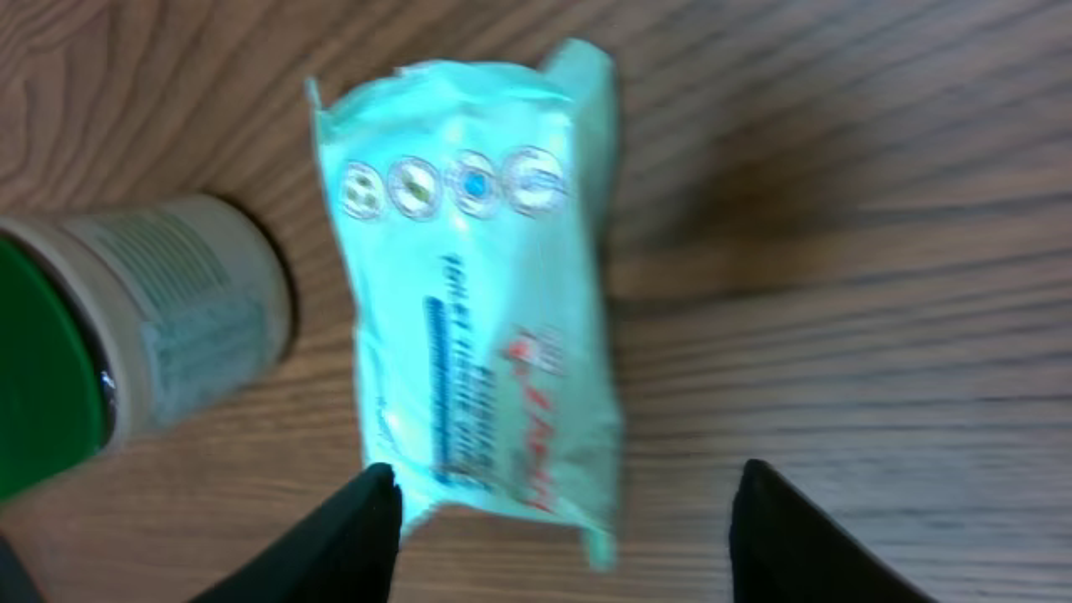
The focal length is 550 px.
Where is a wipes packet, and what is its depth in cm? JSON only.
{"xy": [466, 149], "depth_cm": 11.5}
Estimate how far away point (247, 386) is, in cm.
20.5
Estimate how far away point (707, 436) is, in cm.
13.9
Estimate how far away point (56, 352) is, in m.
0.12
